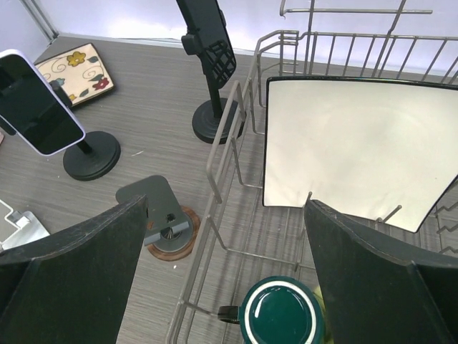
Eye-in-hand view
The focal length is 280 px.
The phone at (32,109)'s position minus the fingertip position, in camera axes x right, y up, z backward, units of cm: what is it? (-26.7, 10.3, -22.9)
